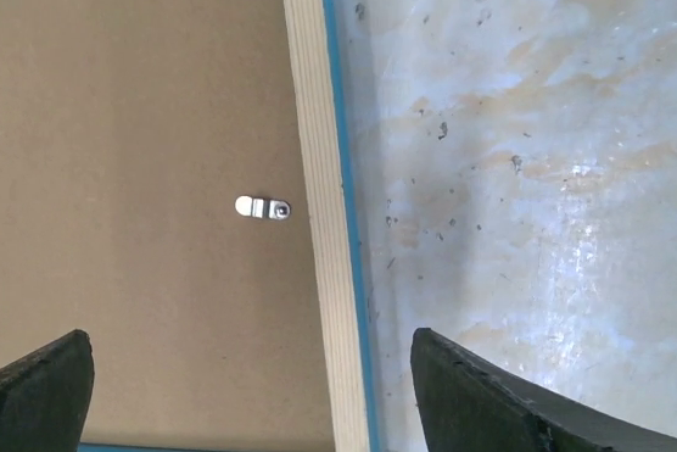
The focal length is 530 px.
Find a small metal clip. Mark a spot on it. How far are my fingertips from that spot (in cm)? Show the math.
Where the fingertips would meet: pixel (251, 338), depth ≈ 14.9 cm
Small metal clip: pixel (259, 207), depth ≈ 23.2 cm
Ahead = object depth − fingertip depth = 23.2 − 14.9 = 8.3 cm
Right of the fingertips ≈ 0.1 cm
Down from the fingertips ≈ -4.6 cm
Total distance = √(ahead² + right² + down²) = √(8.3² + 0.1² + (-4.6)²) = 9.5 cm
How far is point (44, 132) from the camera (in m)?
0.263
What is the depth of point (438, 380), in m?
0.126
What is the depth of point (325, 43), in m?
0.196
